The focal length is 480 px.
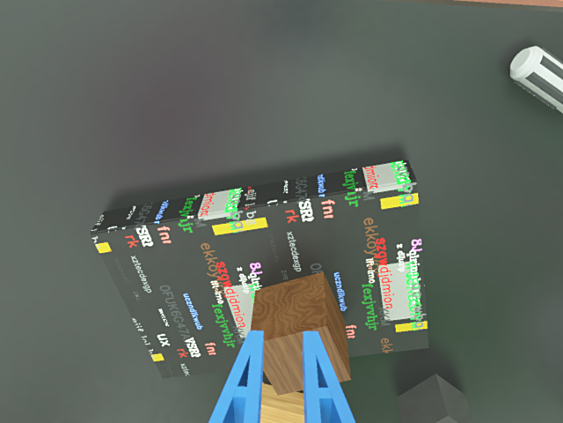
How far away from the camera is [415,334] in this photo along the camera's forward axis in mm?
322

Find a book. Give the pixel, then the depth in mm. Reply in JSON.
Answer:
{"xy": [263, 242], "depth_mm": 286}

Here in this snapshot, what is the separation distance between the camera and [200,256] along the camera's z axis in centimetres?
29.4

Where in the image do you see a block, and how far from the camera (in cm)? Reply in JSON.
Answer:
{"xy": [281, 406], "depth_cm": 37.6}

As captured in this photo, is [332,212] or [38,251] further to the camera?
[38,251]

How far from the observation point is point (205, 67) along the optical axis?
257 millimetres

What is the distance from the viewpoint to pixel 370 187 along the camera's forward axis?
0.27 meters

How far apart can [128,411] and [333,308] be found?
0.23 metres

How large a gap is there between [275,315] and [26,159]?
176mm

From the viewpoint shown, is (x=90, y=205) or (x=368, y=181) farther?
(x=90, y=205)

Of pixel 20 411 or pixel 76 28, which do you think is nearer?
pixel 76 28

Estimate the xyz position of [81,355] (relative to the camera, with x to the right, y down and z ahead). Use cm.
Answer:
(-15.8, 11.3, 38.1)

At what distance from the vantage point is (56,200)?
30.5cm

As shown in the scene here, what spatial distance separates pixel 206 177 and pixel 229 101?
0.165 ft

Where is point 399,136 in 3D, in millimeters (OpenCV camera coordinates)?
(67, -43, 274)

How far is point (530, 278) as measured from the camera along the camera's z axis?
32.4 cm

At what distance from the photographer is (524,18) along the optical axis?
9.41 inches

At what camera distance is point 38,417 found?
425 mm

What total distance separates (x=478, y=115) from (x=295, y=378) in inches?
7.15

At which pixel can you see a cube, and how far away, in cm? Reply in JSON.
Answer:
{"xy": [288, 323], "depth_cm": 27.0}
